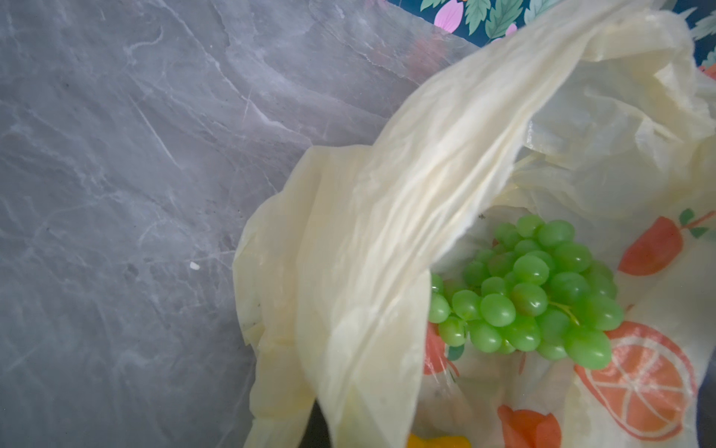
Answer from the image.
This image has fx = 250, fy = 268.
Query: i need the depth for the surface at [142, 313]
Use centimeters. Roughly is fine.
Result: 13
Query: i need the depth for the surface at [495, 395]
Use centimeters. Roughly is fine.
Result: 17
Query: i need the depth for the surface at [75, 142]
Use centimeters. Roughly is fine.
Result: 16
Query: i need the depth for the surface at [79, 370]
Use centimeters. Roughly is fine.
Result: 12
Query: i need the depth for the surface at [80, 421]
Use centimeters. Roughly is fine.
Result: 11
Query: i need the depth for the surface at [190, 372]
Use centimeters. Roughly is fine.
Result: 13
